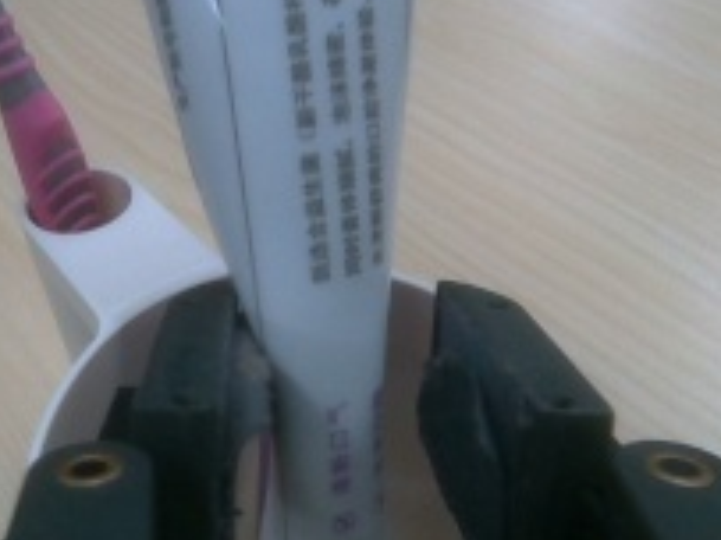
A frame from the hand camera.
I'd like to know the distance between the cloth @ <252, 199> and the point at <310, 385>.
I'd need a view that shows the cloth, and this one doesn't.
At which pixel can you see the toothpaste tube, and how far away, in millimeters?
<296, 133>, 77 mm
